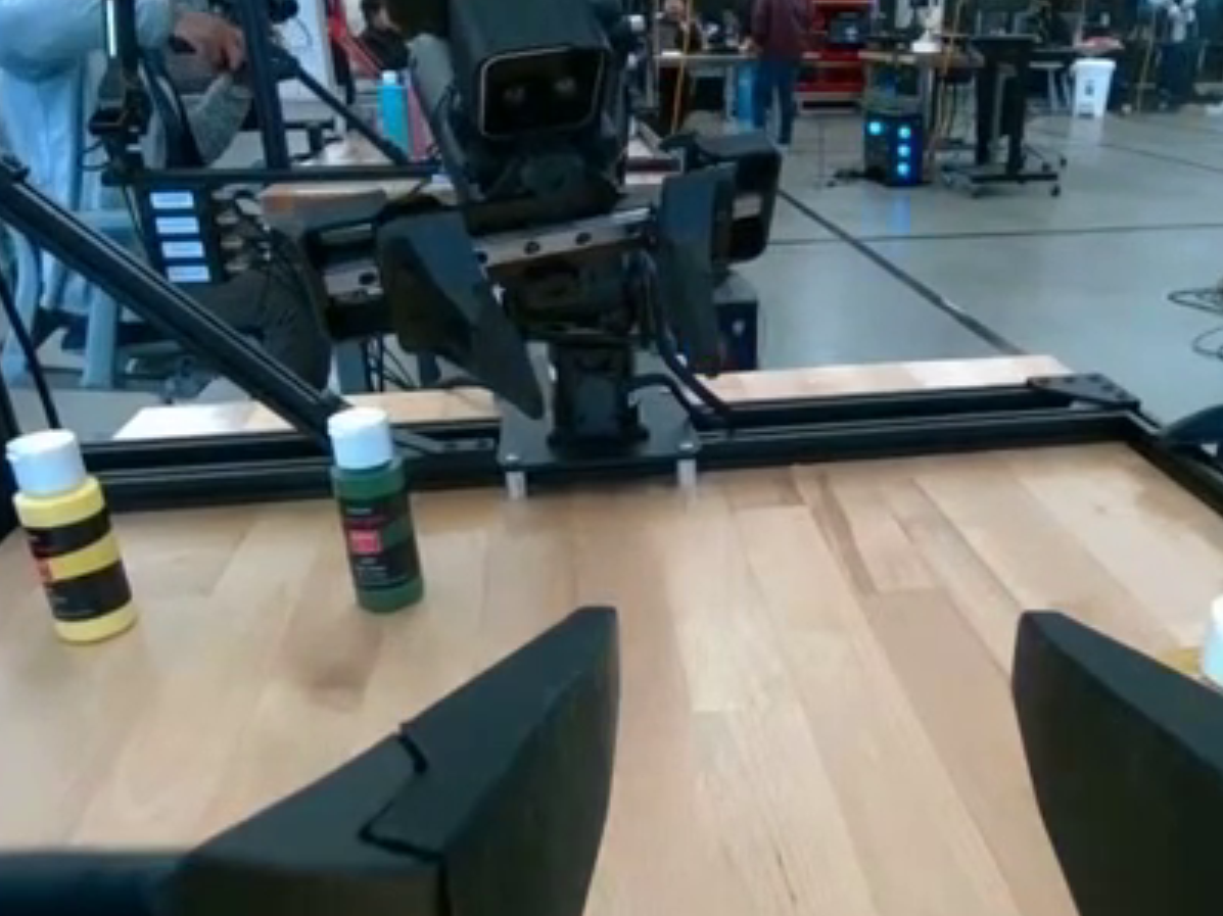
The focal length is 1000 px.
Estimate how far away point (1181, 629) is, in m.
0.484
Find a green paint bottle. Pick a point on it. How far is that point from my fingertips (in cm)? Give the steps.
Where the fingertips would meet: pixel (831, 653), depth ≈ 10.9 cm
Green paint bottle: pixel (366, 476), depth ≈ 47.3 cm
Forward = object depth − fingertip depth = 47.3 − 10.9 = 36.4 cm
Right of the fingertips ≈ -18.6 cm
Down from the fingertips ≈ -2.2 cm
Total distance = √(forward² + right² + down²) = √(36.4² + (-18.6)² + (-2.2)²) = 40.9 cm
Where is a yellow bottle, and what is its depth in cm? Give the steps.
Location: (59, 500)
Edge pixels: (35, 432), (104, 638)
Apparent span = √((104 − 35)² + (638 − 432)²) = 217 px
Physical span ≈ 10.3 cm
Depth = focal length × physical span / apparent span = 1000 × 10.3 / 217 = 47.5 cm
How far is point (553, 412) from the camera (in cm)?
66.7
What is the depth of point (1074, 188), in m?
5.988
